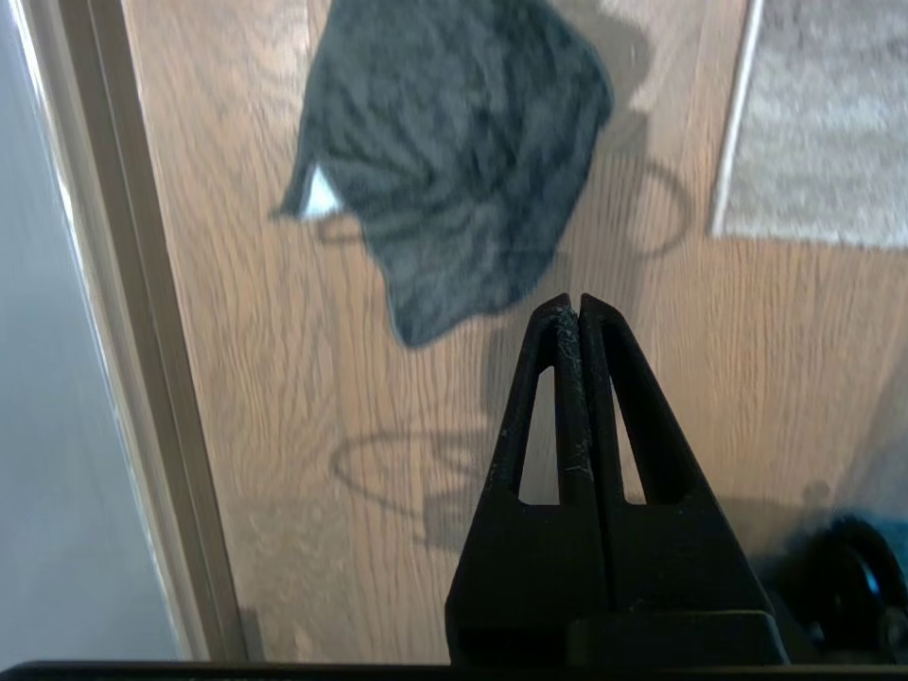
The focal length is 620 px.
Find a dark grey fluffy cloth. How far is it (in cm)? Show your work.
Pixel: (457, 97)
Opposite edges: (303, 115), (573, 206)
Size in pixels = sqrt((573 - 303)^2 + (206 - 115)^2) = 285 px
Physical size: about 19.5 cm
Depth = focal length * physical size / size in pixels = 620 * 19.5 / 285 = 42.4 cm
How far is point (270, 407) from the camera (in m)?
0.52
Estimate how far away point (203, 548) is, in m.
0.55
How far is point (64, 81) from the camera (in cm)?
35.0
